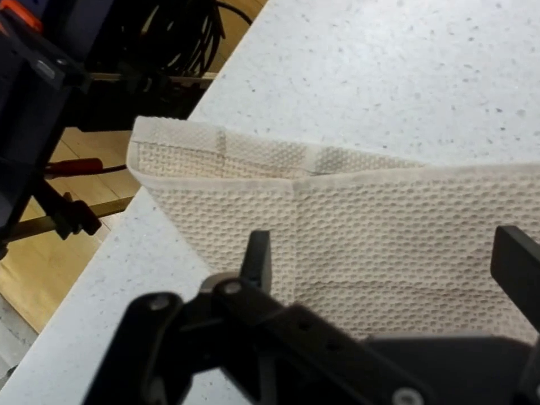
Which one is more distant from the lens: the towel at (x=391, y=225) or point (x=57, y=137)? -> Point (x=57, y=137) is farther.
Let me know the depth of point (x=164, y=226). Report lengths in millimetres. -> Depth: 295mm.
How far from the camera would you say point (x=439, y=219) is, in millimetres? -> That's 220mm.
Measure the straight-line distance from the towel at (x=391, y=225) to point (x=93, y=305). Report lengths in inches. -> Around 9.4in, point to point.
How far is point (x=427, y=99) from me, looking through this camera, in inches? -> Estimated at 8.5in.
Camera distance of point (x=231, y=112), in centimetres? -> Its depth is about 25.9cm.
